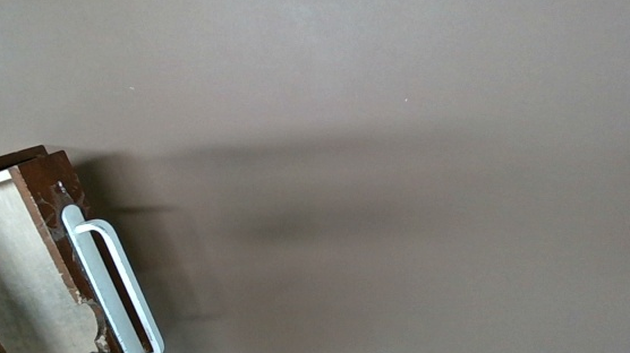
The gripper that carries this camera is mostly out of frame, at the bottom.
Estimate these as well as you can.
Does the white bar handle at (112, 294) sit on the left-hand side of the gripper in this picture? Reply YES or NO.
YES
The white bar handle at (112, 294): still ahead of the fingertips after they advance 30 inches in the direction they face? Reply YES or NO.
NO
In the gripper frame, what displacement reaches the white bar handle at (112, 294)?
6.0 inches to the left / 3.9 inches down / 11.4 inches forward
